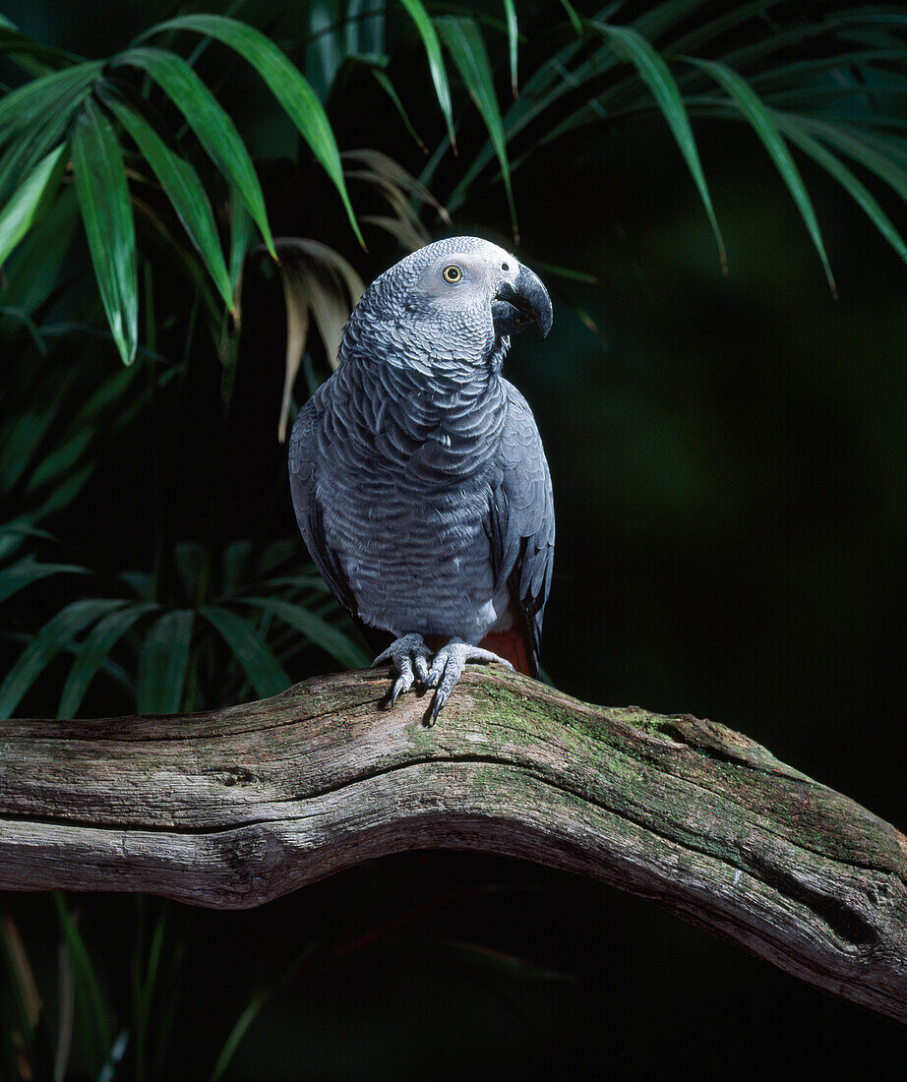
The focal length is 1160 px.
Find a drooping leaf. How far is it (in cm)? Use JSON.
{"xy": [107, 223], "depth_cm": 60.2}
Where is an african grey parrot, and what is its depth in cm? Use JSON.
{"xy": [432, 471], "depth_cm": 59.9}
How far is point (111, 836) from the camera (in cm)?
51.5
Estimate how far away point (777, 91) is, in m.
0.832
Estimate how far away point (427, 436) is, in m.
0.590
